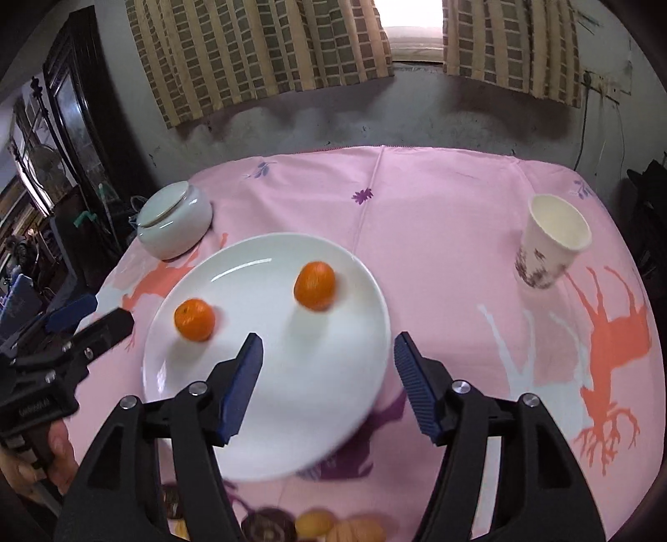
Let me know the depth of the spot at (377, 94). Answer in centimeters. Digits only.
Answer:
68.1
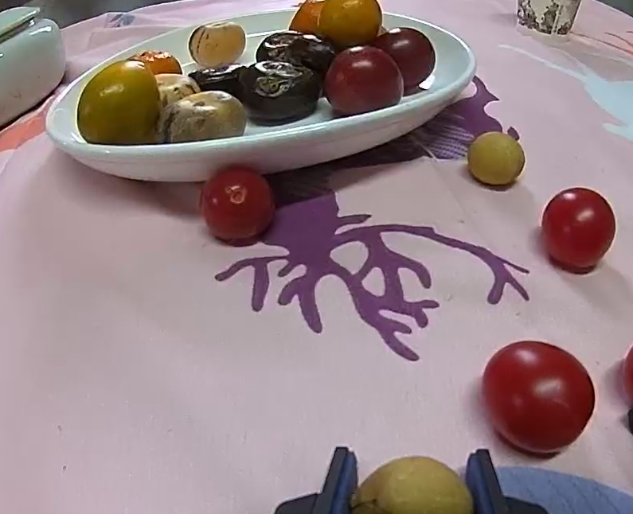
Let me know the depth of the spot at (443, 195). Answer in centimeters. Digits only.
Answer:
20.9
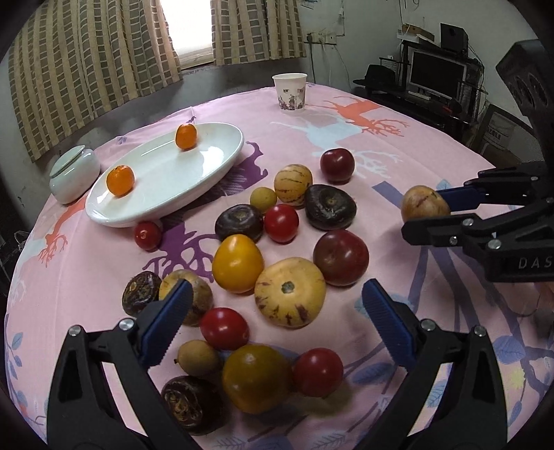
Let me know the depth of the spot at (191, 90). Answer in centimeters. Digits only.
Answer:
83.9
